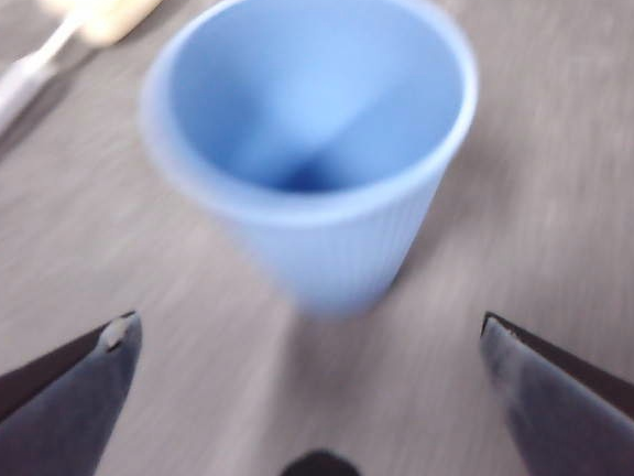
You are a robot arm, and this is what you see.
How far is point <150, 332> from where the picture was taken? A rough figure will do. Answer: 21 centimeters from the camera.
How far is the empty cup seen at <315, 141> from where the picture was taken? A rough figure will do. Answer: 18 centimeters from the camera.
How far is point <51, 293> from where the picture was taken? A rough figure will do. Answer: 22 centimeters from the camera.
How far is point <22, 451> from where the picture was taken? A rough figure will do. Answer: 8 centimeters from the camera.
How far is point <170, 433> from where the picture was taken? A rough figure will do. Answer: 19 centimeters from the camera.
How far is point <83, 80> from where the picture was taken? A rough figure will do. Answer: 28 centimeters from the camera.
